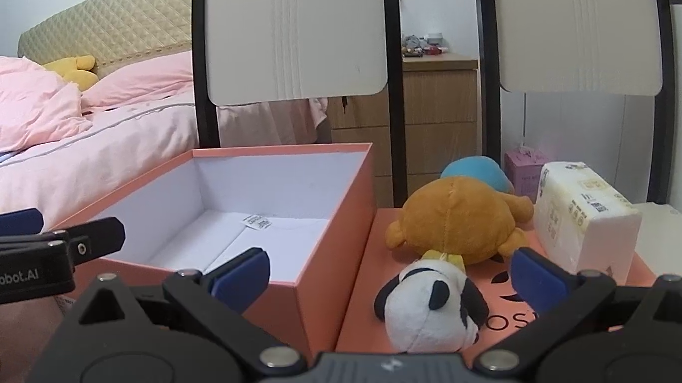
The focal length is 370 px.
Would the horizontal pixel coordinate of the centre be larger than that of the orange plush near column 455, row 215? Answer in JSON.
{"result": "no"}
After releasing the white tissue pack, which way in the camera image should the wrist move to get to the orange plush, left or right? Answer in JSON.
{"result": "left"}
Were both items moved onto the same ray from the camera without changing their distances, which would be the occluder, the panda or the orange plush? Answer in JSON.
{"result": "the panda"}
